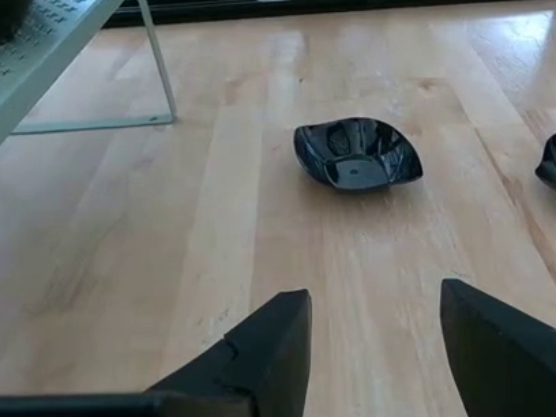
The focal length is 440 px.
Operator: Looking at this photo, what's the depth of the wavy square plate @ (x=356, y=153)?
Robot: 13.4 in
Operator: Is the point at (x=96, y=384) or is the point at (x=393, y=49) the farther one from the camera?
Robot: the point at (x=393, y=49)
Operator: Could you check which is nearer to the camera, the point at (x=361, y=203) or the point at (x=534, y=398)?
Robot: the point at (x=534, y=398)
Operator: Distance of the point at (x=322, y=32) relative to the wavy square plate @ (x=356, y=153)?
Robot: 10.9 in
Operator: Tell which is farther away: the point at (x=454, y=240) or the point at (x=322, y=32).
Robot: the point at (x=322, y=32)
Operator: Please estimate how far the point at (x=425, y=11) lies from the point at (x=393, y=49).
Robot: 4.8 in
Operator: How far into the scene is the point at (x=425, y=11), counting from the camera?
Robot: 22.4 in
